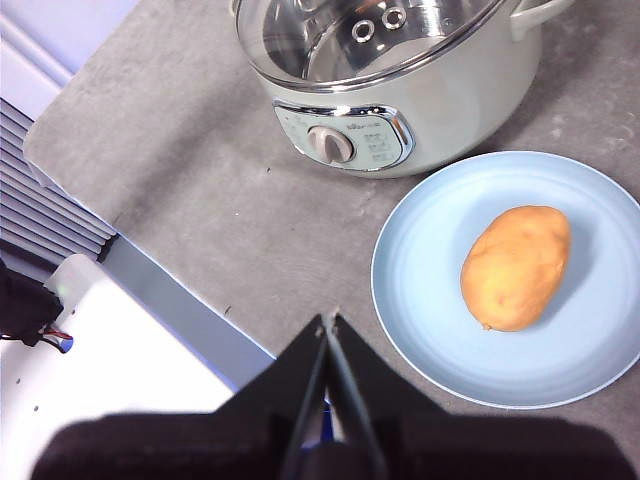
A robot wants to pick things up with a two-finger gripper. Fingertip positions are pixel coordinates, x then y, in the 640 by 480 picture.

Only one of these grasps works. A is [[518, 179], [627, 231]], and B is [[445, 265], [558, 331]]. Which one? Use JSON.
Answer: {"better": "B", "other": "misses"}

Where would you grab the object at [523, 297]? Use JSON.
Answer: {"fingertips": [[467, 240], [571, 303]]}

